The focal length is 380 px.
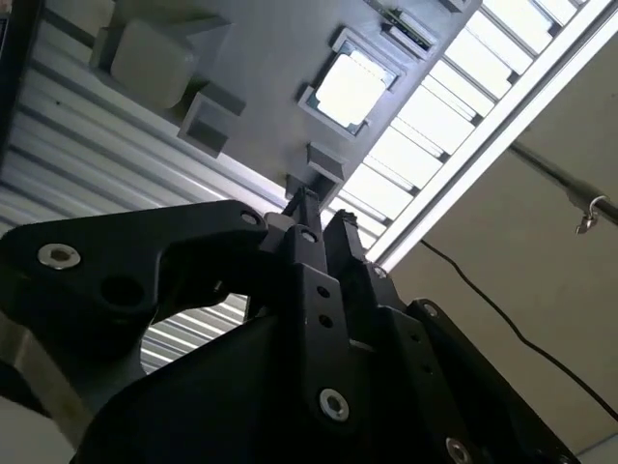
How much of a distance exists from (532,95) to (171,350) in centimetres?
45.8

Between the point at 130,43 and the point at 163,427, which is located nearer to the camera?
the point at 163,427

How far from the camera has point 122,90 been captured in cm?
29.9

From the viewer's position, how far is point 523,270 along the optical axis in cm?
143.9

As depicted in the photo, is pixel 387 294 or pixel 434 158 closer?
pixel 387 294

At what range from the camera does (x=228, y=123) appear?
0.312m

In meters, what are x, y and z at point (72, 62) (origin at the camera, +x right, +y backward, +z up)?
(-0.182, -0.291, 0.130)

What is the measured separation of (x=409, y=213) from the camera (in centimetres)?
36.6

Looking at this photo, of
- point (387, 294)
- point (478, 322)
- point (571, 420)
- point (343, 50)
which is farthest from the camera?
point (571, 420)

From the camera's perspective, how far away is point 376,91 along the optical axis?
28.6 centimetres

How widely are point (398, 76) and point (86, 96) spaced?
0.811 feet

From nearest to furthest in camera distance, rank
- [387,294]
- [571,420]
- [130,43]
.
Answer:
[387,294] < [130,43] < [571,420]

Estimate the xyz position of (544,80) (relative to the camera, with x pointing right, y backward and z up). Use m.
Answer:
(0.191, -0.306, 0.122)

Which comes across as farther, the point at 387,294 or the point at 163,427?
the point at 387,294

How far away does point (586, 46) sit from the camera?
0.950ft

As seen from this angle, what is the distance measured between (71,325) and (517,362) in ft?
6.648

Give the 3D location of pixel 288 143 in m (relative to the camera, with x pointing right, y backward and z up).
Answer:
(-0.017, -0.322, 0.074)

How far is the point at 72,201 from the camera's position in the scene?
353 millimetres

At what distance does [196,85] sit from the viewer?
297mm

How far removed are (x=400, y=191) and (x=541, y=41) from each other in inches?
6.21

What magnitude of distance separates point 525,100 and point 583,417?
236.9cm

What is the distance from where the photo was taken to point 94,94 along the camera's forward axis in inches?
11.96

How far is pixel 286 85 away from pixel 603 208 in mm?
403
